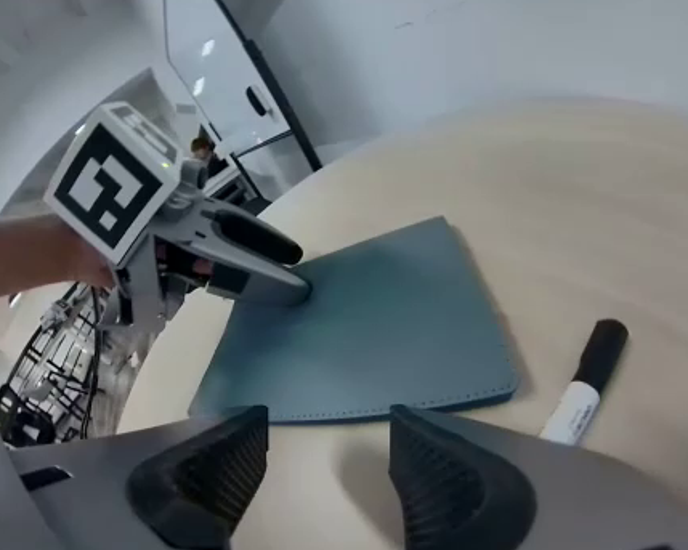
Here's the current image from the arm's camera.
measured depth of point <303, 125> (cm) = 127.7
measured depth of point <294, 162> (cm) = 170.0
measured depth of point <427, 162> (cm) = 33.2
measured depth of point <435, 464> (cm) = 5.9
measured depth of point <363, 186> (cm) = 36.1
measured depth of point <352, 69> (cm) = 76.8
